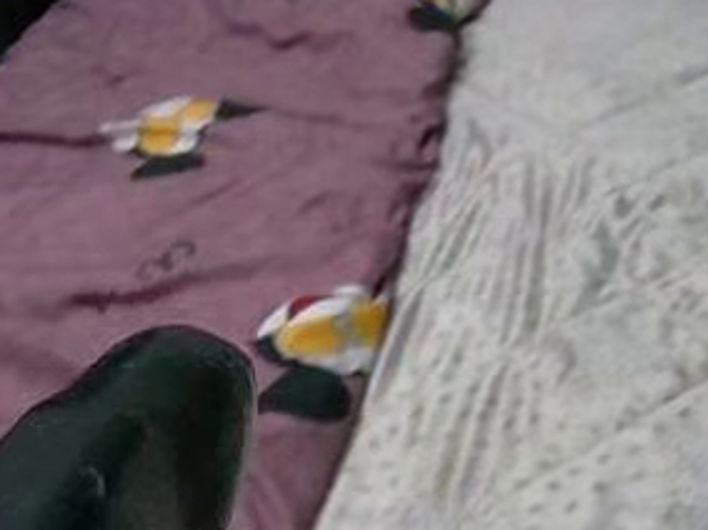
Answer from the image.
Input: How much greater is the camera distance to pixel <646, 146> than to pixel <511, 436> in centimeters? Leave out the unit.
Output: 21.1
Input: How much greater is the camera distance to pixel <441, 91> than to pixel <586, 293> in centimeters? Leave out the unit.
Output: 23.6
Input: How much greater is the camera distance to pixel <221, 311> than to pixel <541, 448> in centimeters? Leave out the unit.
Output: 11.9
Input: What is the true 3D distance from pixel <511, 436> to pixel <221, 311> in centimeters? Leave out the unit.
Output: 20.5
Input: Distance from pixel <208, 61> to pixel <441, 91> in centimeters? Leave out the unit.
Output: 22.9
